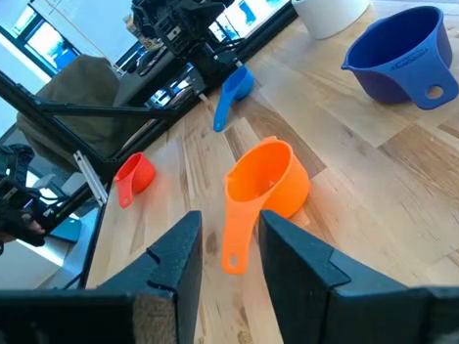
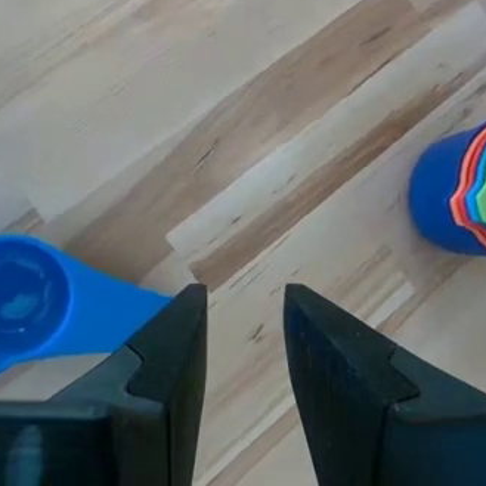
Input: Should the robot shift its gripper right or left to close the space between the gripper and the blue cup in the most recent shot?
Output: Left
